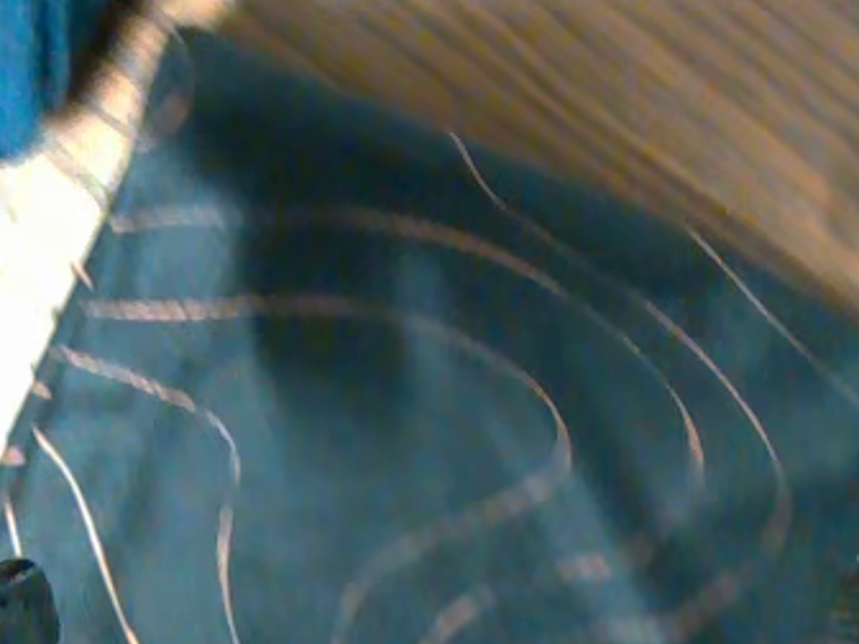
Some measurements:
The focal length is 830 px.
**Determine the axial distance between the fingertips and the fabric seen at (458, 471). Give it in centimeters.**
About 4.5 cm.

